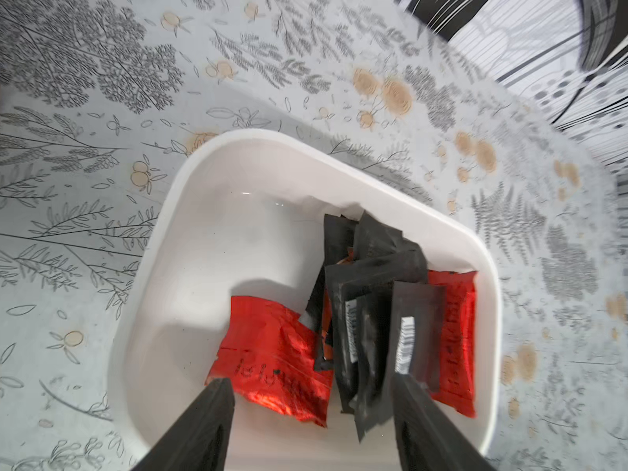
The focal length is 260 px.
sensor-to-white storage box at 170,212 distance	12.1 centimeters
sensor-to-surface at 402,318 distance	16.9 centimeters
sensor-to-surface at 612,194 distance	49.4 centimeters
sensor-to-surface at 492,348 distance	20.5 centimeters
sensor-to-surface at 607,395 distance	39.0 centimeters
